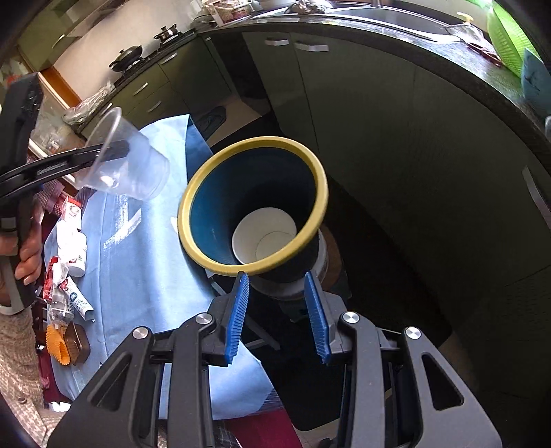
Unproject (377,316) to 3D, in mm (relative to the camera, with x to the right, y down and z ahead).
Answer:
(386, 324, 664)

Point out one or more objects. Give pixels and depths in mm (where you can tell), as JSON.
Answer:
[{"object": "bin", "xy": [253, 203], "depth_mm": 438}, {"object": "white paper cup", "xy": [263, 238], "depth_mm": 414}, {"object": "tube", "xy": [78, 300]}, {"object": "orange wrapper", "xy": [56, 341]}, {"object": "white bottle", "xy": [74, 246]}, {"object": "blue cloth", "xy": [145, 261], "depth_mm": 235}]

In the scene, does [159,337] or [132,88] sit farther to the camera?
[132,88]

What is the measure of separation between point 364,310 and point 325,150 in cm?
63.9

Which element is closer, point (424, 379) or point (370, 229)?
point (424, 379)

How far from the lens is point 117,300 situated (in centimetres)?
22.7

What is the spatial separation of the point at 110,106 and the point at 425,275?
7.258 ft

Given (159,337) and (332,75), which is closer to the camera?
(159,337)

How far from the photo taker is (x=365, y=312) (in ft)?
2.248

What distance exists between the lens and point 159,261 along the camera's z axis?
9.06 inches

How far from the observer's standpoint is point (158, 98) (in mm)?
1319

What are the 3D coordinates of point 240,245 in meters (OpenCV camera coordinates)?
(-0.063, 0.036, 0.419)

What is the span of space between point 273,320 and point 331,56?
907mm

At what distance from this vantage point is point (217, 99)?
1.615m

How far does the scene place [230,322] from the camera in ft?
0.256

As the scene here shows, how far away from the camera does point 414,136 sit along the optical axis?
1.092ft

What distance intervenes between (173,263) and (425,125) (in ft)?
1.558

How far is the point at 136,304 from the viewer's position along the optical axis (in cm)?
21.5
